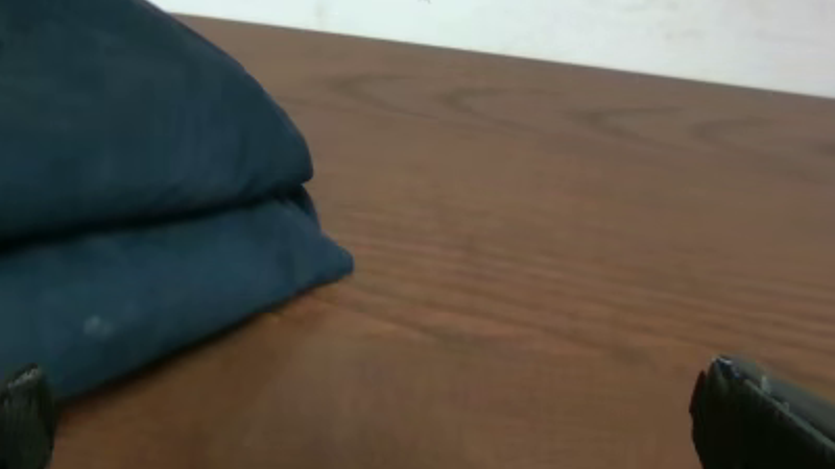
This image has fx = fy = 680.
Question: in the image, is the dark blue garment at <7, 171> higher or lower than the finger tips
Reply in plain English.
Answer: In the image, the dark blue garment at <7, 171> appears higher than the finger tips.

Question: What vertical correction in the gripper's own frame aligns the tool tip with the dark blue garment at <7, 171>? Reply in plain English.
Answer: Move the gripper 3.0 centimetres down.

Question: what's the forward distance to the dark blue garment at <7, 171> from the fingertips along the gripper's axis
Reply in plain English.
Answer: Roughly 12.5 centimetres ahead of the tips.

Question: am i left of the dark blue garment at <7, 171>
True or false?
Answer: false

